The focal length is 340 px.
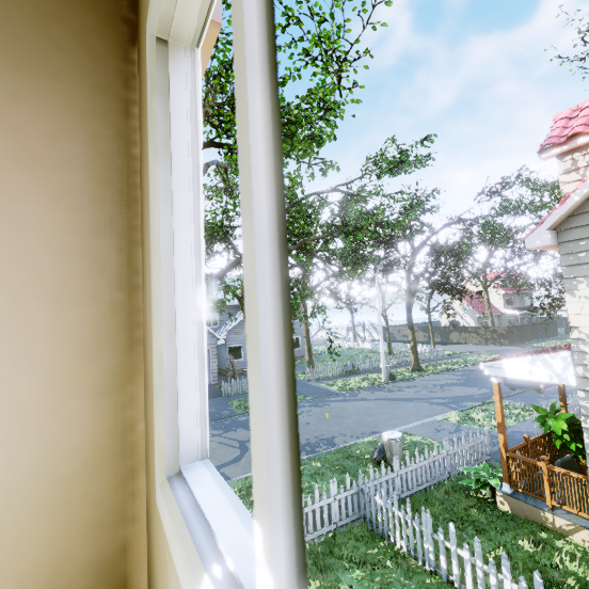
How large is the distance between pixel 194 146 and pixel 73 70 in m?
0.79

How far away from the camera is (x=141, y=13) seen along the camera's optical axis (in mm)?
1270

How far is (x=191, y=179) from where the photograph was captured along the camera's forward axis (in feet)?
3.11

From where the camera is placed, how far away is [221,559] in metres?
0.56

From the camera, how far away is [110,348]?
50.8 inches

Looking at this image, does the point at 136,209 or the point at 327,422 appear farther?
the point at 327,422

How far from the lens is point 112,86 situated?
1.36 meters

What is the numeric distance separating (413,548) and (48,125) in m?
8.66

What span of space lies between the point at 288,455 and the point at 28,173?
1.35 m

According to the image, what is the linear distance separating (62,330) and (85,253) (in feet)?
0.94

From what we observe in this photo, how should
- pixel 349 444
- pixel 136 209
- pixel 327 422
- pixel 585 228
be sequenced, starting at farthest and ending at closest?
pixel 327 422
pixel 349 444
pixel 585 228
pixel 136 209

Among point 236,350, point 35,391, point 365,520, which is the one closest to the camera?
point 35,391

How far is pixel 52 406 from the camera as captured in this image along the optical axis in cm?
120

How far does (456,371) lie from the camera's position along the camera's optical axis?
26368 mm

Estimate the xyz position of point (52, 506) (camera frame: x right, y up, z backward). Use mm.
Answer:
(-802, -703, -1180)

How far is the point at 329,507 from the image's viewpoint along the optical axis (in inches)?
358

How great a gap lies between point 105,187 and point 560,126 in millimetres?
9772

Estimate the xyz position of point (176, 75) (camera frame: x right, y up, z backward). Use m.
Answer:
(-0.33, 0.62, -0.95)

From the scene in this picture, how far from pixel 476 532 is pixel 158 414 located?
9193 millimetres

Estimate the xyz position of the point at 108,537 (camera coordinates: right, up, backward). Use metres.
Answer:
(-0.65, -0.85, -1.25)

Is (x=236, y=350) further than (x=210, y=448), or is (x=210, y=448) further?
(x=236, y=350)

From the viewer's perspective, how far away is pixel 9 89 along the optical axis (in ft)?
3.93

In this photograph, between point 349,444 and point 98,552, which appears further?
point 349,444
